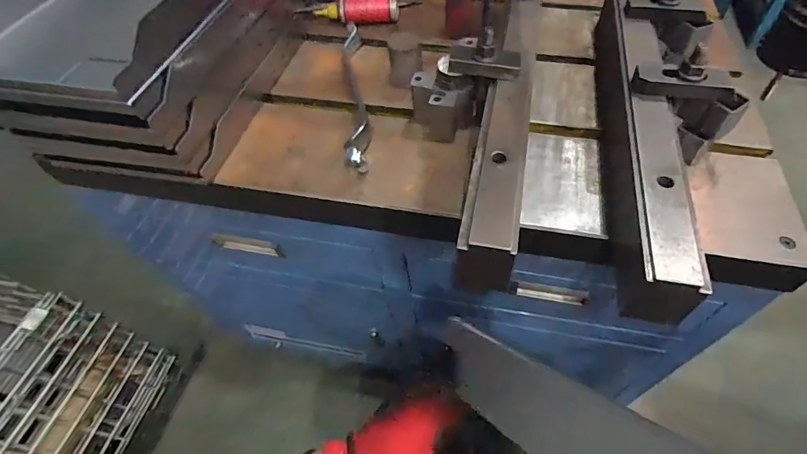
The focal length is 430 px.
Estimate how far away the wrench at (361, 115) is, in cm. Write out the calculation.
Edge pixels: (354, 24), (358, 172)
True span across the view ≈ 20.2 cm
Span in the image = √((358 − 354)² + (172 − 24)²) = 148 px
Depth = focal length × true span / span in the image = 430 × 20.2 / 148 = 58.7 cm
